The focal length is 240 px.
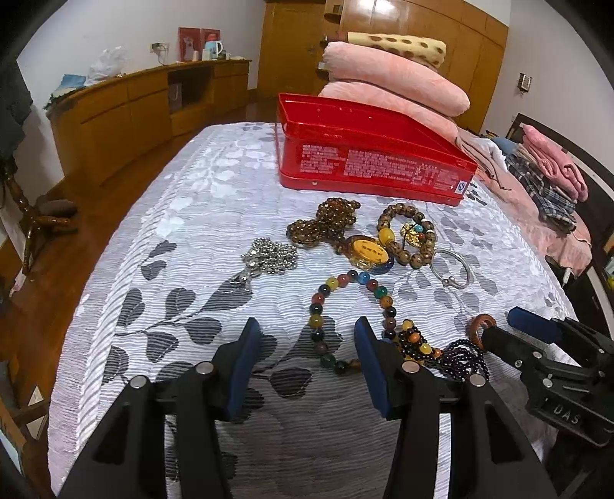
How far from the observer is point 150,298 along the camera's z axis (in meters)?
0.124

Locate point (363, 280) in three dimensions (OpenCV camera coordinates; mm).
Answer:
(37, 12, 154)

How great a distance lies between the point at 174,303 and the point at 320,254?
104 millimetres

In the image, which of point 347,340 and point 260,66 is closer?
point 347,340

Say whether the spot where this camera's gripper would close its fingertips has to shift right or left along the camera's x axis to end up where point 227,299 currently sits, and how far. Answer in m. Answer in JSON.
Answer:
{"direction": "left", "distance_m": 0.047}

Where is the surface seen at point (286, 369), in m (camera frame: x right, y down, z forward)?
(-0.011, 0.054, 0.110)

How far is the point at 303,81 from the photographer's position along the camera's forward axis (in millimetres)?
2838

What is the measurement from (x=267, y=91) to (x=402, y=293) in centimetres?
409.2

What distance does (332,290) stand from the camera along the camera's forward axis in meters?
0.149

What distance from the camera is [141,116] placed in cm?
101.2

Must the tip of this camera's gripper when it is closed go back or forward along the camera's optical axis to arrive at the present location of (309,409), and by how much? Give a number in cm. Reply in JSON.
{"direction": "back", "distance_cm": 3.4}

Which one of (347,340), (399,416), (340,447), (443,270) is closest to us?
(399,416)

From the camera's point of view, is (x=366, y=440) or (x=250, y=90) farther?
(x=250, y=90)

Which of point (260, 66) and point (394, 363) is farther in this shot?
point (260, 66)

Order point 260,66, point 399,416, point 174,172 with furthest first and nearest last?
point 260,66, point 174,172, point 399,416

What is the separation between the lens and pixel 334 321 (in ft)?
0.440

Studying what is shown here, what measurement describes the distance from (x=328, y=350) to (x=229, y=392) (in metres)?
0.067

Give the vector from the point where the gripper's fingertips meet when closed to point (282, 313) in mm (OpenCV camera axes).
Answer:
(-14, -5, 3)

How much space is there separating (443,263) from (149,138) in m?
1.758

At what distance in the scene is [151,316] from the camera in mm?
115

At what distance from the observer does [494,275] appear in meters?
0.185

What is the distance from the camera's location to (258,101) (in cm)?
267.6

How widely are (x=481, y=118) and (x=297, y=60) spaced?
9.307 feet

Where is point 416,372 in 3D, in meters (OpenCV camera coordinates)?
(0.038, 0.039, 0.070)

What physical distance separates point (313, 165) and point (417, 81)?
0.869 metres

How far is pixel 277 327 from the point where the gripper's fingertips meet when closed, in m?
0.017

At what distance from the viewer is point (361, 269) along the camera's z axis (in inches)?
6.44
